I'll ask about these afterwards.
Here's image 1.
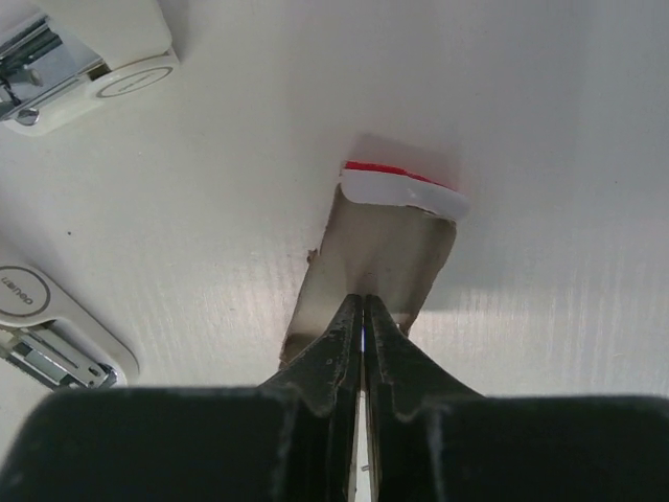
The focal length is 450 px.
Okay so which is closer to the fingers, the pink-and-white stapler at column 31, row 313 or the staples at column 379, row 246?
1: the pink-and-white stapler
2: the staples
2
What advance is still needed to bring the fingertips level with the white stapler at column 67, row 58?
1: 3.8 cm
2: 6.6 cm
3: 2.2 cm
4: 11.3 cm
1
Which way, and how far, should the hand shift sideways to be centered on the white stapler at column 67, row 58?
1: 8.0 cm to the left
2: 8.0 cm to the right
1
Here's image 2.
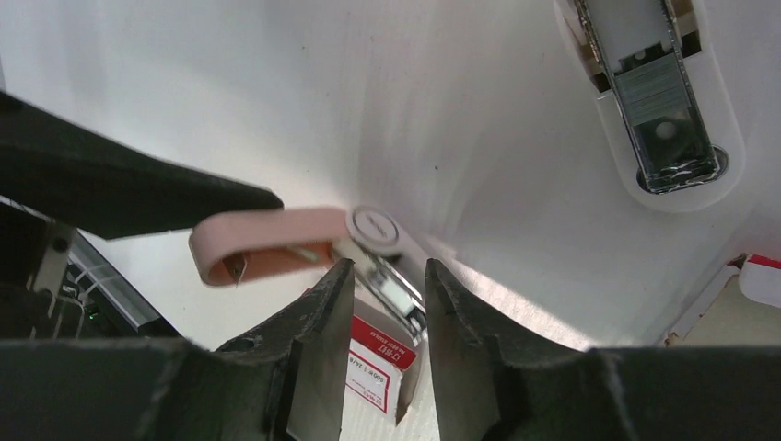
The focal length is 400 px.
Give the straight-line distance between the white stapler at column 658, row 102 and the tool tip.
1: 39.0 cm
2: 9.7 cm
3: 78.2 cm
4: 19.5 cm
2
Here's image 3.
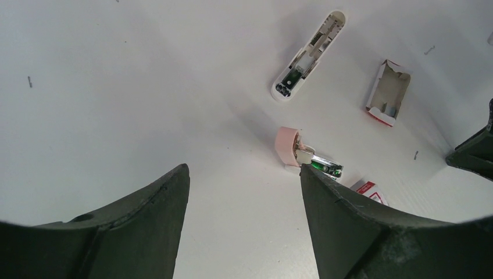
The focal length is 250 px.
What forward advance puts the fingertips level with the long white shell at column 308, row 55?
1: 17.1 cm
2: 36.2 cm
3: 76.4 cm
1
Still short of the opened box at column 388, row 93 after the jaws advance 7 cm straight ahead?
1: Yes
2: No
1
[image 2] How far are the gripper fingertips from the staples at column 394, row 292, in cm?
1.6 cm
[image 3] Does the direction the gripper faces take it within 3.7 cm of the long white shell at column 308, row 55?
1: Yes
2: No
2
